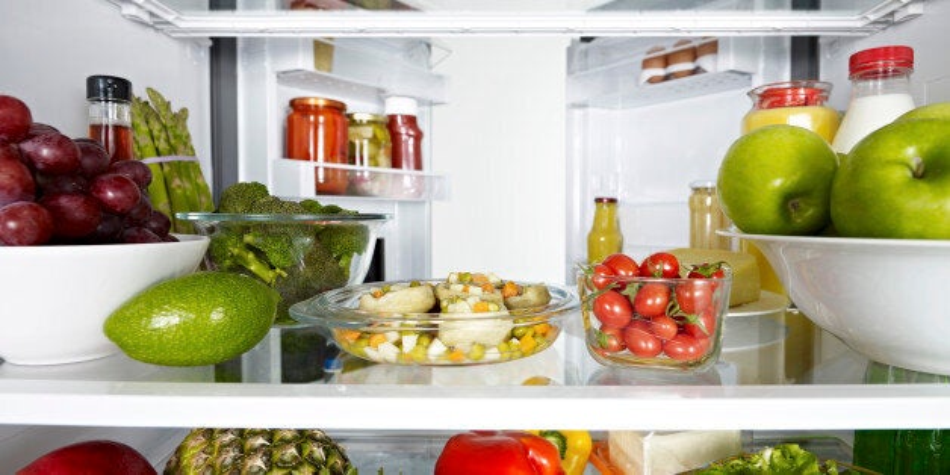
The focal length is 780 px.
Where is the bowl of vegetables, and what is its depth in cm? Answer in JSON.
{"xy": [442, 318], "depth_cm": 55.9}
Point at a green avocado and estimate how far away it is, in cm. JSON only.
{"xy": [194, 319], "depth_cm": 53.0}
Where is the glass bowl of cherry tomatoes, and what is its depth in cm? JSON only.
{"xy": [654, 310], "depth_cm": 55.1}
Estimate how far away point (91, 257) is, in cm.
51.5
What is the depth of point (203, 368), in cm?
55.3
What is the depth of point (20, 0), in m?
0.735
